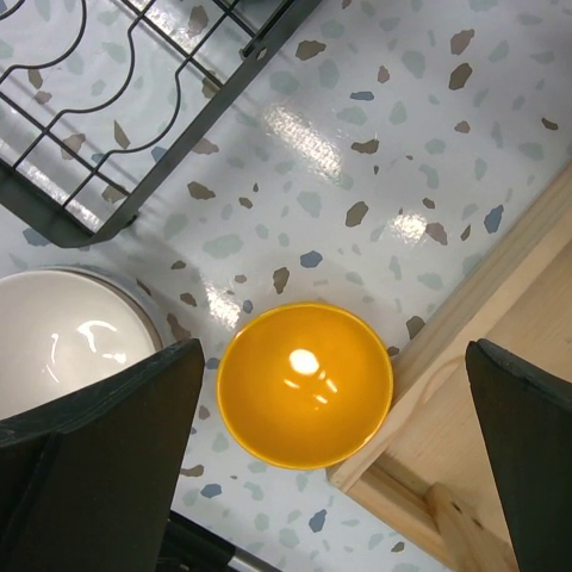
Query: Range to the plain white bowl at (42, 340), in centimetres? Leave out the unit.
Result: 29.2
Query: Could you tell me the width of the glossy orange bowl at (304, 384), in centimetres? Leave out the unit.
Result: 11.1
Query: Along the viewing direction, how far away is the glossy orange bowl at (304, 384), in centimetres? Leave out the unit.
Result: 32.9
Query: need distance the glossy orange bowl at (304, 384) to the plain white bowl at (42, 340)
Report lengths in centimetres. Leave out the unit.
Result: 17.0
